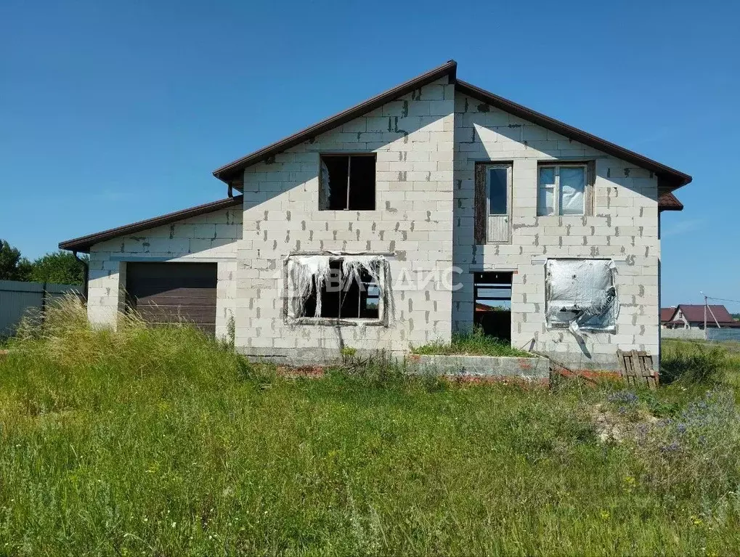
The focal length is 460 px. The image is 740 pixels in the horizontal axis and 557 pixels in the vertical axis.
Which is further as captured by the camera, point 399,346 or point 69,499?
point 399,346

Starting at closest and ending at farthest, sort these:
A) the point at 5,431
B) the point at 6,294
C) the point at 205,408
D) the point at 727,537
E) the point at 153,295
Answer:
the point at 727,537
the point at 5,431
the point at 205,408
the point at 153,295
the point at 6,294

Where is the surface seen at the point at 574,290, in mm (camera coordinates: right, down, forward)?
(4577, 261, 10336)

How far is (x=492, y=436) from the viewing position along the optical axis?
554cm

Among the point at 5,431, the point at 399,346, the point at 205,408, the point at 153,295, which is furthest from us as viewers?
the point at 153,295

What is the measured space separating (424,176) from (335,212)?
2137 mm

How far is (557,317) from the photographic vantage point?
10.4 meters

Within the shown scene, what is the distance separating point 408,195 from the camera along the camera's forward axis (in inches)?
402

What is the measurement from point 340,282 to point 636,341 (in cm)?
665

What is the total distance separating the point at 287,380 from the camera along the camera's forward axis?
938cm

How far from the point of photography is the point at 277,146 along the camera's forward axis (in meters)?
10.3

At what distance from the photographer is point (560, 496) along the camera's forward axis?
396 centimetres

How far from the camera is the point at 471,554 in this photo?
313 cm

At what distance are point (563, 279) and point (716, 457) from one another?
6.15 m

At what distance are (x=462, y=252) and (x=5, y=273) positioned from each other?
124 feet

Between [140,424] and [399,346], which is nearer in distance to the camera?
[140,424]

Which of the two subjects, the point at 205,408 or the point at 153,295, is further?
the point at 153,295

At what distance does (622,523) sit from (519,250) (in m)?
7.66

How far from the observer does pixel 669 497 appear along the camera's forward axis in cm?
397

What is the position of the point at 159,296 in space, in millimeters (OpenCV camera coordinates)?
(-5402, 466, 11820)

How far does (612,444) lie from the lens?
5.34 metres

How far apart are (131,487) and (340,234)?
7.08 meters

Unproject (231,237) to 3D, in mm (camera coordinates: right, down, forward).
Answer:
(-3456, -1013, 11484)
